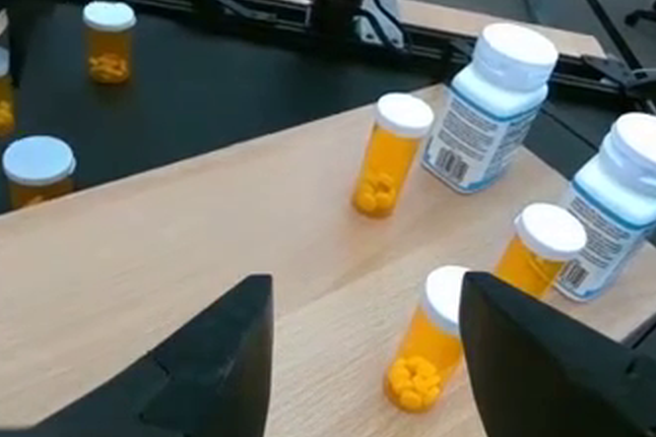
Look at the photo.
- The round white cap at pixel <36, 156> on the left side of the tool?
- yes
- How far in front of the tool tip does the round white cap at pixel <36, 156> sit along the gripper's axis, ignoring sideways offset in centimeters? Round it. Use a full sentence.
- Along where the gripper points, the separation between its tips and the round white cap at pixel <36, 156> is 31 centimetres.
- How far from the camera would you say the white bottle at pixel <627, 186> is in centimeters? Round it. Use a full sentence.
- The white bottle at pixel <627, 186> lies at roughly 27 centimetres from the camera.
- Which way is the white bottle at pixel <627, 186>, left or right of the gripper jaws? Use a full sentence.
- In the photo, the white bottle at pixel <627, 186> is found to the right of the gripper.
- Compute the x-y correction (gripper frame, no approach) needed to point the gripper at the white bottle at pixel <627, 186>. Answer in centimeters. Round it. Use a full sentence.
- Aligning the claw with the white bottle at pixel <627, 186> in the end effector's frame takes 13 centimetres to the right and 4 centimetres down.
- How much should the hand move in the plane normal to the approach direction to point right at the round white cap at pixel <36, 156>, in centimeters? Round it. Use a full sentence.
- In the gripper's own frame, pointing the fingers straight at the round white cap at pixel <36, 156> calls for a shift of 19 centimetres to the left and 8 centimetres down.
